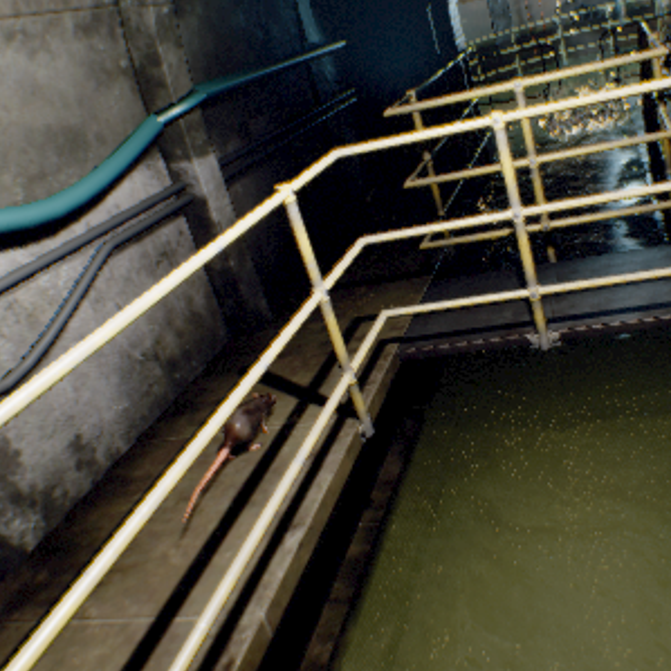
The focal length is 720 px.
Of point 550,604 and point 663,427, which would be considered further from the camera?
point 663,427

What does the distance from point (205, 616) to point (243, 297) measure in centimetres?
300

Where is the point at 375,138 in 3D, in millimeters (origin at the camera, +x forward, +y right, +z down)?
(9851, 616, -2739)

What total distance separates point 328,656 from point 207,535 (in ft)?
2.59

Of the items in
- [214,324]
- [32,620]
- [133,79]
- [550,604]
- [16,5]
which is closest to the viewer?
[32,620]

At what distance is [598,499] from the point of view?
404cm

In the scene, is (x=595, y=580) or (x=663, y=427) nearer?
(x=595, y=580)

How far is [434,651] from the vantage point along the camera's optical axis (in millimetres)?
3524

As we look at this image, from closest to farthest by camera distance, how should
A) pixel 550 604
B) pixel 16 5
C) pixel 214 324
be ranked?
pixel 550 604, pixel 16 5, pixel 214 324

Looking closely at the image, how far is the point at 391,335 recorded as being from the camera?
14.9ft

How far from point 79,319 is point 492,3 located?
2256cm

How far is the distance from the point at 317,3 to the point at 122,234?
5.56 m

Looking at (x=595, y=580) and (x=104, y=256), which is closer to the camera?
(x=595, y=580)

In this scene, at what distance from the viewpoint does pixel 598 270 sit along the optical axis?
4498mm

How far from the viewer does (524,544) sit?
3.94m

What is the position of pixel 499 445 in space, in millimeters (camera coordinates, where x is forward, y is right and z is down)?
(4823, 1145, 747)

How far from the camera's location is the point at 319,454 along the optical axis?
3.57m

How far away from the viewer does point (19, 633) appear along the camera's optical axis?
10.2 feet

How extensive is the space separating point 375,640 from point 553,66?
20391mm

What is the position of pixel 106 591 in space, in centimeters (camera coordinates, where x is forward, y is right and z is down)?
(317, -90, 104)

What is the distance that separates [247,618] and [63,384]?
5.78 feet

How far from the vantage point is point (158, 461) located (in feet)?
13.3

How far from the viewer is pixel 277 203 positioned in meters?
3.14
